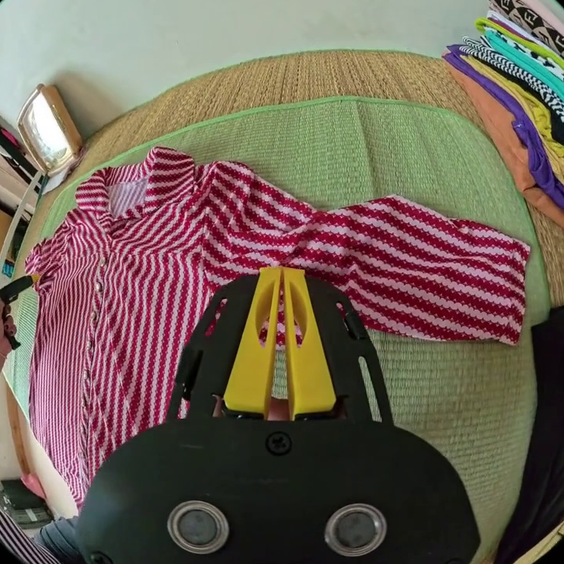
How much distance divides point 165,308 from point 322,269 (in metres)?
0.153

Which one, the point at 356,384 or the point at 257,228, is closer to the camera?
the point at 356,384

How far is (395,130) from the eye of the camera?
196 mm

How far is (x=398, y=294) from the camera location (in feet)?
0.471

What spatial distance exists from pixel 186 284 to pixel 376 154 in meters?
0.228

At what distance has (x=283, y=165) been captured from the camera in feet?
0.700

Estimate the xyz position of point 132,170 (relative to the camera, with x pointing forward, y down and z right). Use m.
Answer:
(0.279, -0.180, -0.242)

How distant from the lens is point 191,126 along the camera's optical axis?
283mm

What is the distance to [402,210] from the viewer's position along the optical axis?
15.6cm

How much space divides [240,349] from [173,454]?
4.1 cm

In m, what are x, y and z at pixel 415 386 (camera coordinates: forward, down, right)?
(0.131, 0.075, 0.095)

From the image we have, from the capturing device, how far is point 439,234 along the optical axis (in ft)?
0.493

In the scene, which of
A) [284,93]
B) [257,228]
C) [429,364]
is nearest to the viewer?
[429,364]

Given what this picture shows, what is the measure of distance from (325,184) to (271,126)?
0.414 ft

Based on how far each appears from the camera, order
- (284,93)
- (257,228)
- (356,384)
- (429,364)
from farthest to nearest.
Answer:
(284,93), (257,228), (429,364), (356,384)

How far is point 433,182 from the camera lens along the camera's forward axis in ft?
0.554

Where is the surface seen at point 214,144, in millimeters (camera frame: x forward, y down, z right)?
(253, -184, -89)

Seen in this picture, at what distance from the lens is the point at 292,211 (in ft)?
0.616

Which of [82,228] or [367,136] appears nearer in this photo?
[367,136]

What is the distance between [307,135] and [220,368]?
0.253 meters

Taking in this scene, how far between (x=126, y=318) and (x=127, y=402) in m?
0.090

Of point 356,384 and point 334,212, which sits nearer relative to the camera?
point 356,384

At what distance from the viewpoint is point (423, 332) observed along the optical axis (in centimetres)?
13.4
